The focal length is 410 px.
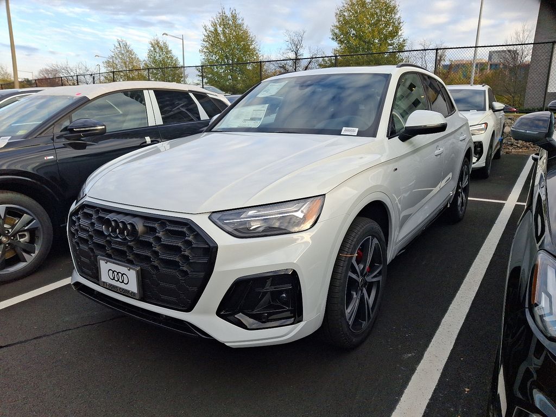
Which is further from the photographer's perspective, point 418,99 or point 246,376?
point 418,99

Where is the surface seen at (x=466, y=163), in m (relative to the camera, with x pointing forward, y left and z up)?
(4.84, -2.22, 0.53)

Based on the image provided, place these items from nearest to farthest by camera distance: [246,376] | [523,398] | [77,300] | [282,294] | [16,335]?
[523,398], [282,294], [246,376], [16,335], [77,300]

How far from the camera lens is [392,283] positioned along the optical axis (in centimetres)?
340

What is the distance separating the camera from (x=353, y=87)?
3230 millimetres

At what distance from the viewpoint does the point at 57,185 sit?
381cm

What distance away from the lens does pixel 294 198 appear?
201cm

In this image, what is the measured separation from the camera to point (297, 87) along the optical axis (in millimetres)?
3520

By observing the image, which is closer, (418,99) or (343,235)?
(343,235)

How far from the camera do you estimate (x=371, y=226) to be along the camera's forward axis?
7.82 feet

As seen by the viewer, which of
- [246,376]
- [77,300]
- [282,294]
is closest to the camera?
[282,294]

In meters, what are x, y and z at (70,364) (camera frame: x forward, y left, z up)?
(2.43, 1.22, -0.92)

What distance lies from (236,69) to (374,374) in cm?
2259

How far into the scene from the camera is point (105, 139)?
14.0 ft

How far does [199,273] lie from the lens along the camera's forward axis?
1894 millimetres

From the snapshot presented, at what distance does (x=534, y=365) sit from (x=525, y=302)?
0.78 ft

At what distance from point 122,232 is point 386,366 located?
1620 mm

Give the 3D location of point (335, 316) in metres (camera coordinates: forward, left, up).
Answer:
(2.17, -0.30, -0.57)

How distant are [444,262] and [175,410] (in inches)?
108

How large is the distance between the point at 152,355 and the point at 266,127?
5.95 feet

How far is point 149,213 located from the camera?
6.62 feet

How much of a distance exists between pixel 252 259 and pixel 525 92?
665 inches

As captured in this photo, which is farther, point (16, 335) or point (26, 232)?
point (26, 232)
